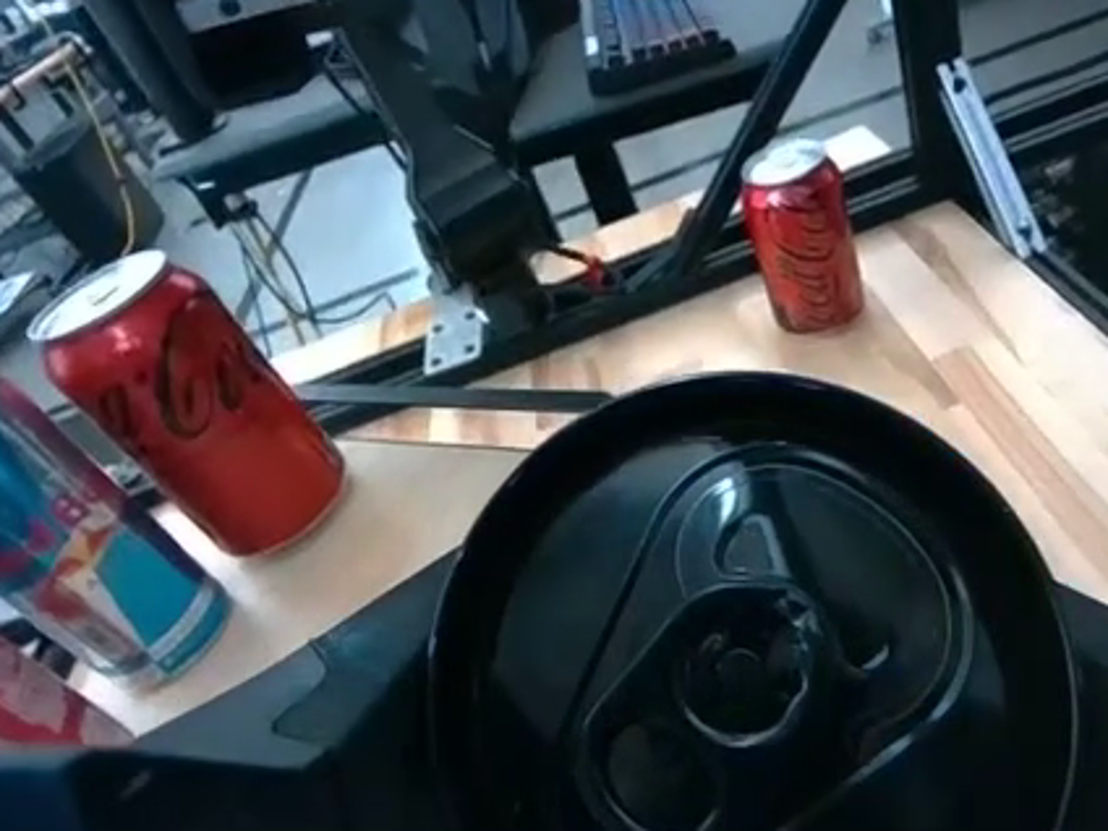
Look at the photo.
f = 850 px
Q1. I'm curious how wide the red can at x=155, y=364 is. Use m. Just the number.
A1. 0.060

Q2. How far is the red can at x=155, y=364 from where the picture was taken? Use m. Just the number.
A2. 0.302

Q3. The red can at x=155, y=364 — how long is it? Use m. Just the number.
A3. 0.127

